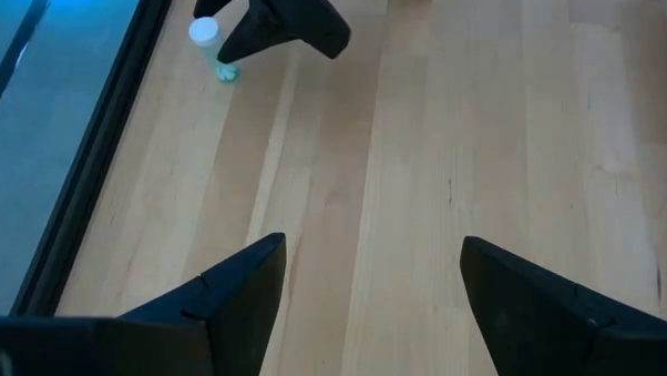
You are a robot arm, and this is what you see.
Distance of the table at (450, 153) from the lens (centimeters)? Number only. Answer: 32.3
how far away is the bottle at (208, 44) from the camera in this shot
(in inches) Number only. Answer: 12.3
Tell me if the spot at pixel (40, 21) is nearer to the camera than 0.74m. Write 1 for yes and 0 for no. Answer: 0
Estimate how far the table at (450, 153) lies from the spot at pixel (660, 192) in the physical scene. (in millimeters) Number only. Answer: 179
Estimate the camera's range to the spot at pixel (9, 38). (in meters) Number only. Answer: 1.601
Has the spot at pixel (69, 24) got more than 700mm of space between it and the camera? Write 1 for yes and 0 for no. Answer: 1
